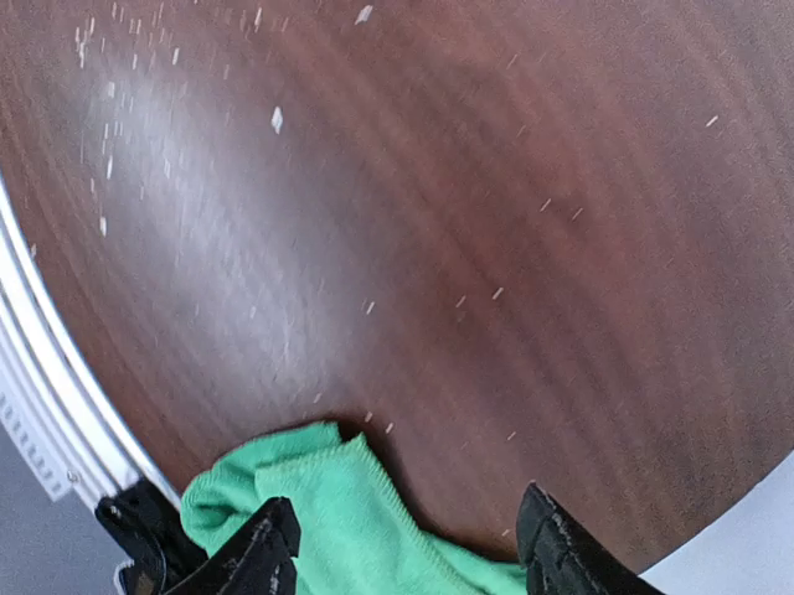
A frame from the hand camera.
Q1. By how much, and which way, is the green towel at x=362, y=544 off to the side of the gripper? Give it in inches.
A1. I'd say 0.9 inches to the left.

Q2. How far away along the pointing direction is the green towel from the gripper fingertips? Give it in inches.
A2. It's 2.3 inches.

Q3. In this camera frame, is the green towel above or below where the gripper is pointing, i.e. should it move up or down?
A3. It has to go down to point at the green towel.

